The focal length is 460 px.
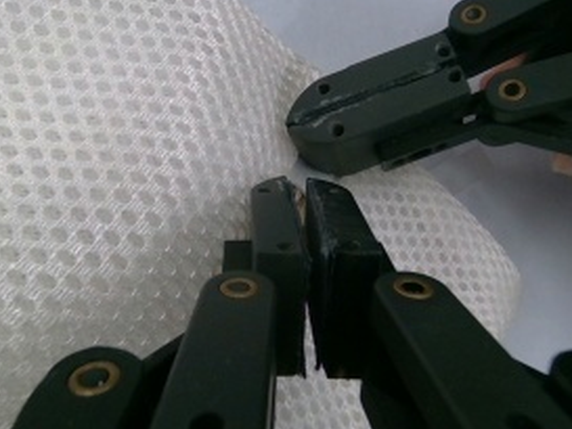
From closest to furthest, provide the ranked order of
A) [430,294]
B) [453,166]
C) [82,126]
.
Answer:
1. [430,294]
2. [82,126]
3. [453,166]

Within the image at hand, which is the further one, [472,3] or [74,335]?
[472,3]

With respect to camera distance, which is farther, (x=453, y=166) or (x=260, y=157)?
(x=453, y=166)

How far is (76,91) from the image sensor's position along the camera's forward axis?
9.5 centimetres

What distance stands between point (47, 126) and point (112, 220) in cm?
2.4

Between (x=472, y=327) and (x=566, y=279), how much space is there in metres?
0.148

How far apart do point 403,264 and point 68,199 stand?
0.082 metres

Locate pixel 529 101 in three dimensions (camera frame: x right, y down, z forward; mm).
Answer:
(47, -22, 92)

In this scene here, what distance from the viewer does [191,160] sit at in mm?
104

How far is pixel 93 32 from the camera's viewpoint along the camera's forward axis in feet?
0.325

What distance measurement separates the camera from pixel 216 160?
4.11 inches

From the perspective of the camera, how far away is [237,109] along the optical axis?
0.112 metres

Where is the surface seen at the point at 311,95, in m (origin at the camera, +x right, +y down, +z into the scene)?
(0.006, -0.028, 0.106)

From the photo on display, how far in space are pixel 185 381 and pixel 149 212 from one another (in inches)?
2.04

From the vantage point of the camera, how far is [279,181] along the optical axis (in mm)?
103

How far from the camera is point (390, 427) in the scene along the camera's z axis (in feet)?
0.218

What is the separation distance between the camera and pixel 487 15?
0.100 meters

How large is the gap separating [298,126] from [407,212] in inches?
1.58

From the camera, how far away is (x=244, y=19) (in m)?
0.118

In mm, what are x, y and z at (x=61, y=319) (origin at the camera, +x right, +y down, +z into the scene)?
(-42, 20, 83)

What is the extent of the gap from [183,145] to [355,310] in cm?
5.5

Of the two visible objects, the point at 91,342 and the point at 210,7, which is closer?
the point at 91,342

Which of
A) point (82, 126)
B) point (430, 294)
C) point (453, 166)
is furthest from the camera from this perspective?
point (453, 166)
